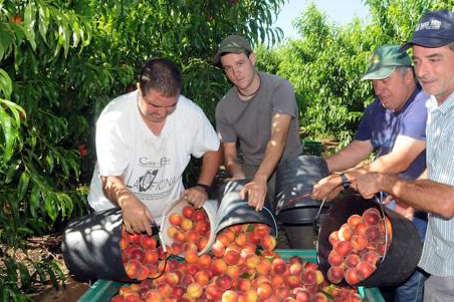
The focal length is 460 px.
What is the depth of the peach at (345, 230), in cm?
189.1
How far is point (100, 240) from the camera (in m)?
1.72
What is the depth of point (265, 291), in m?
1.80
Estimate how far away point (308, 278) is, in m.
1.88
